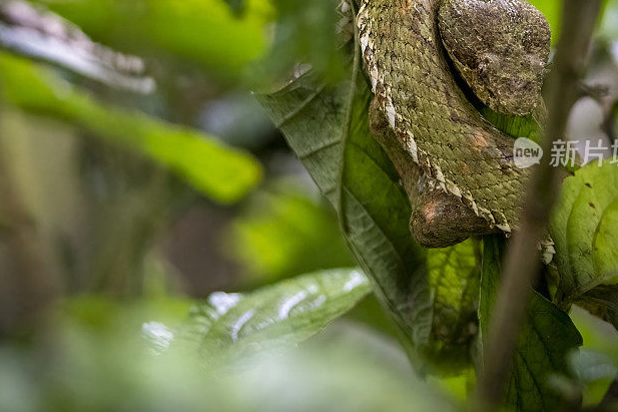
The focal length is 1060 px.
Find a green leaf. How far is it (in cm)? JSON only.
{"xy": [381, 218], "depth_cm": 27.4}
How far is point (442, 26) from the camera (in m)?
0.28
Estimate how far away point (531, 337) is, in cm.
25.2
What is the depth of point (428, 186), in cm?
26.6
